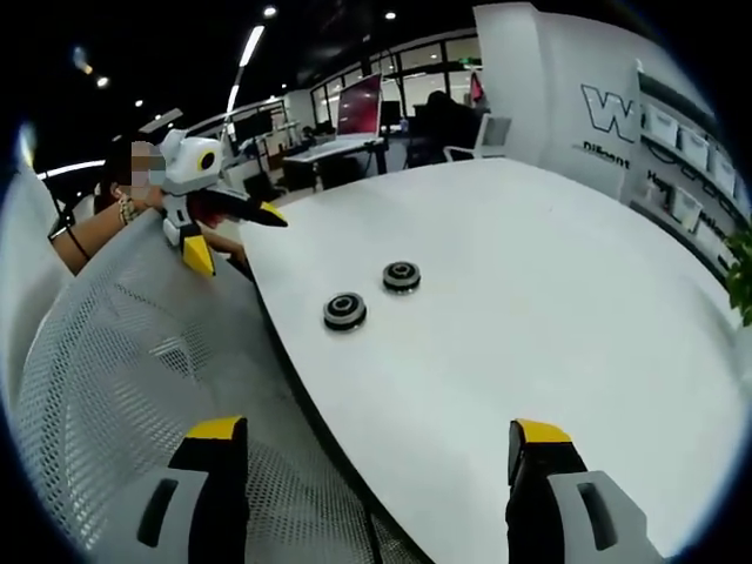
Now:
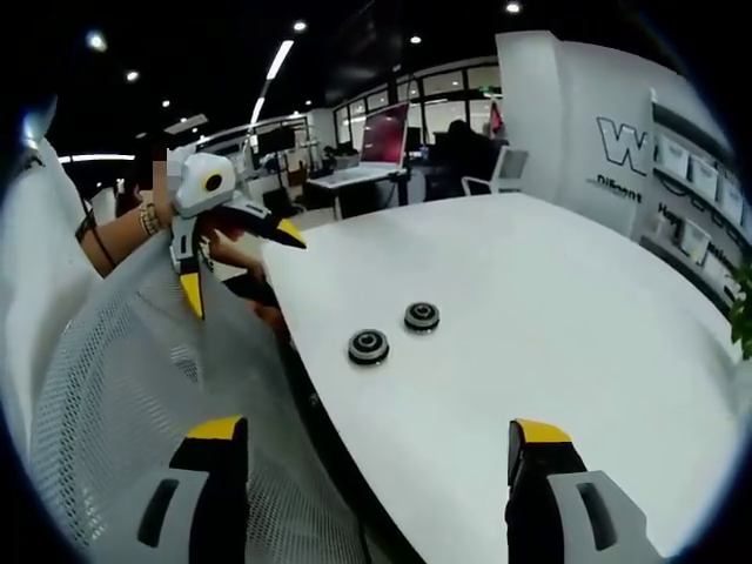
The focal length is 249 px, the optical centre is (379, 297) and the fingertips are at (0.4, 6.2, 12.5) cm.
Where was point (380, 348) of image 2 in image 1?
[356, 310]
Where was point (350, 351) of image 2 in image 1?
[325, 317]
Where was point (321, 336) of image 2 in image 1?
[296, 305]
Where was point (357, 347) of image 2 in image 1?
[332, 311]
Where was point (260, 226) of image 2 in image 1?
[242, 208]
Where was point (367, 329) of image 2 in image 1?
[342, 292]
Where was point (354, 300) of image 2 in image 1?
[332, 266]
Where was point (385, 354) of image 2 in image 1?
[362, 316]
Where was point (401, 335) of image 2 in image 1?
[379, 296]
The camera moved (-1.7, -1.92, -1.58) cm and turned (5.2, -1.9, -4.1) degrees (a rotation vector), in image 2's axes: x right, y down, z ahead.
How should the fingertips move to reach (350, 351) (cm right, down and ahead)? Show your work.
Same point in image 1: (325, 317)
Lens distortion: small
Corrected for the turn = (325, 317) rotated by (-5.2, 1.9, 4.1) degrees = (331, 336)
Disparity in x = 331 - 350 = -19 px
Pixels from centre = 331 - 379 = -48 px
Depth = (focal length * move right - pixels from centre * move ahead) / disparity = (249 * (-1.7) - (-48) * (-1.58)) / (-19) = (-423.3 - 75.84) / (-19) = -499.14 / (-19) = 26.3 cm
Right of the camera ~ -3.1 cm
Down from the camera ~ 5.9 cm
Offset = (right, down, depth) - fingertips = (-3.1, 5.9, 26.3) - (0.4, 6.2, 12.5) = (-3.5, -0.3, 13.8) cm
Between the fingers? no
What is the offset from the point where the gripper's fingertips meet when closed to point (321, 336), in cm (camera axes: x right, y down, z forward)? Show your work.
Same point in image 1: (296, 305)
Lens distortion: small
Corrected for the turn = (296, 305) rotated by (-5.2, 1.9, 4.1) degrees = (303, 322)
Disparity in x = 303 - 321 = -18 px
Pixels from centre = 303 - 379 = -76 px
Depth = (focal length * move right - pixels from centre * move ahead) / disparity = (249 * (-1.7) - (-76) * (-1.58)) / (-18) = (-423.3 - 120.08) / (-18) = -543.38 / (-18) = 30.2 cm
Right of the camera ~ -7.2 cm
Down from the camera ~ 4.9 cm
Offset = (right, down, depth) - fingertips = (-7.2, 4.9, 30.2) - (0.4, 6.2, 12.5) = (-7.6, -1.3, 17.7) cm
Between the fingers? no
